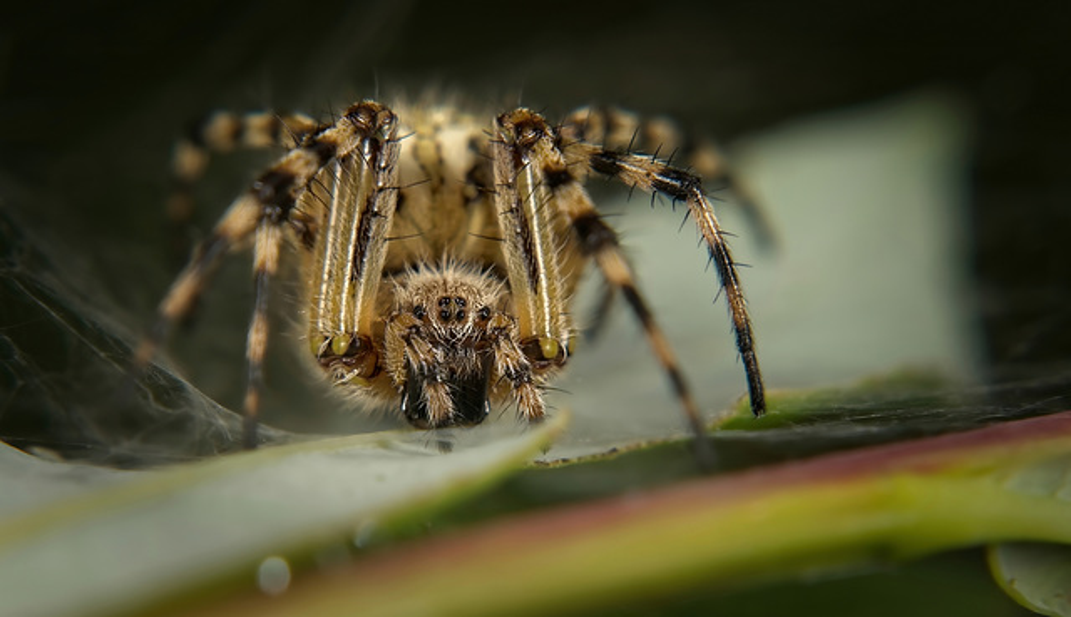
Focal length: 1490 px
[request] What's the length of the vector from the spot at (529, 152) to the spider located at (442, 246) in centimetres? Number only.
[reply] 0.5
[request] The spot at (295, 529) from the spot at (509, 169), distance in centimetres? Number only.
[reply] 1.5
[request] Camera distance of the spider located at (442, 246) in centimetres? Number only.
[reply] 4.6
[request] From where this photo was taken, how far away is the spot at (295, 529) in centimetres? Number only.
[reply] 3.1
